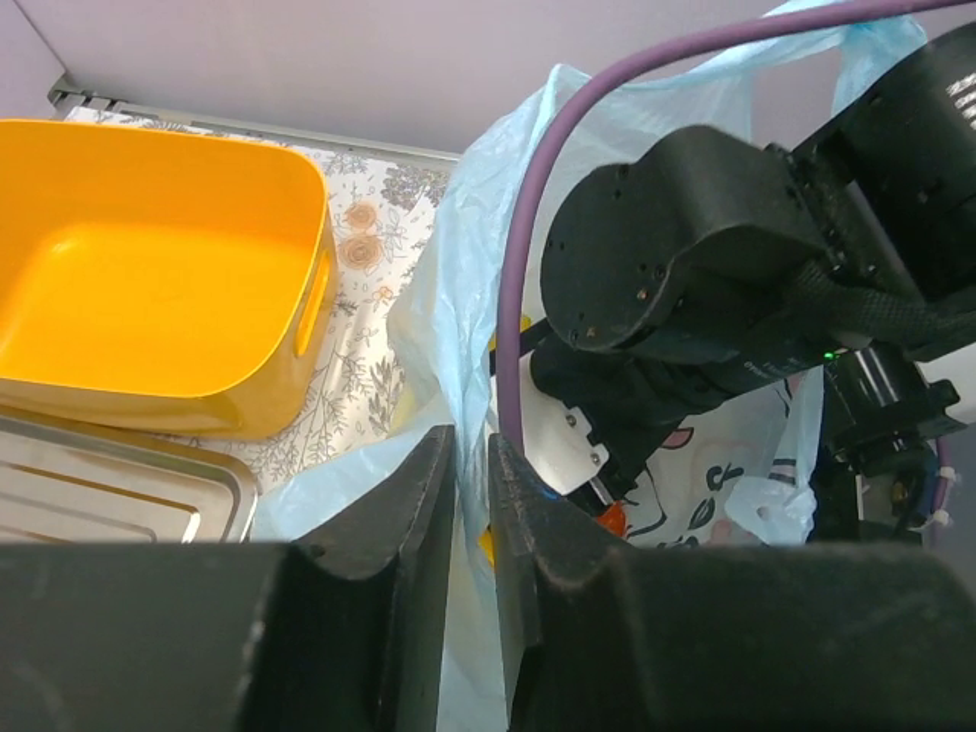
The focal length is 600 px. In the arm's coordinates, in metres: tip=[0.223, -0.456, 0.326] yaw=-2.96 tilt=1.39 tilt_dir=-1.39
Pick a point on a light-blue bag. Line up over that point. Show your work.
Light-blue bag: pixel (443, 321)
Where the gripper would land: (470, 453)
Error right in the picture: about -0.009 m
Error up in the picture: about 0.045 m
Picture right, in the arm's axes = (cos(yaw), sin(yaw)) = (cos(-2.96), sin(-2.96)) = (-0.984, -0.181)
Picture up, in the arm's axes = (-sin(yaw), cos(yaw)) = (0.181, -0.984)
Move = error right * picture right + error up * picture up = -0.009 * (-0.984, -0.181) + 0.045 * (0.181, -0.984) = (0.017, -0.043) m
Target = tip + move = (0.223, -0.456) + (0.017, -0.043) = (0.240, -0.499) m
Distance to move = sqrt(0.017^2 + (-0.043)^2) = 0.046 m
Lined up before the move (within 0.02 m)? 0.046 >= 0.02, so no
